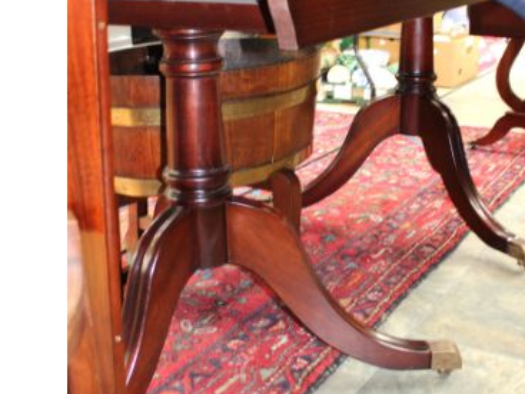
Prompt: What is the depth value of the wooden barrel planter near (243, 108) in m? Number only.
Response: 3.32

